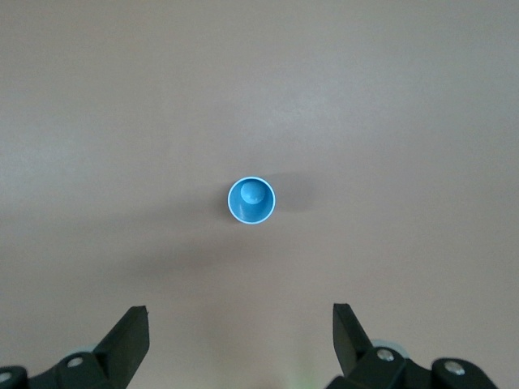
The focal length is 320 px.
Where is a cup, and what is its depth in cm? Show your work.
Location: (251, 200)
Edges: (228, 200), (275, 200)
Size in pixels = 275 - 228 = 47 px
Physical size ≈ 8.4 cm
Distance from the camera = focal length · physical size / size in pixels = 320 · 8.4 / 47 = 57.2 cm
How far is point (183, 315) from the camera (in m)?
0.662
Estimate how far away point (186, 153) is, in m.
0.609
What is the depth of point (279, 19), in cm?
56.5
